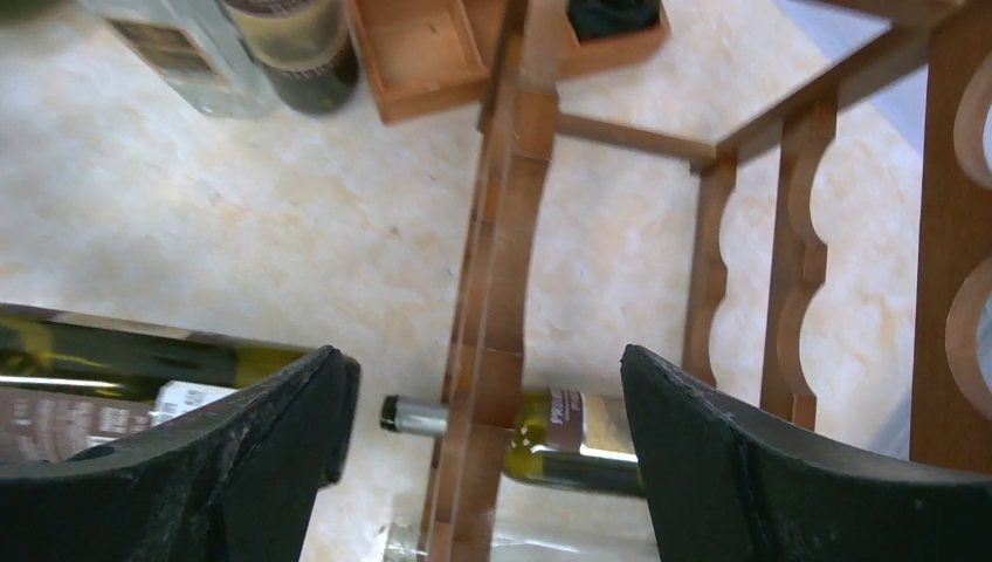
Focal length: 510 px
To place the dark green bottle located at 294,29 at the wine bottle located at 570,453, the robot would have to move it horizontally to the right in the image.
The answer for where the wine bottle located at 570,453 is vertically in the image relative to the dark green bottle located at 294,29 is down.
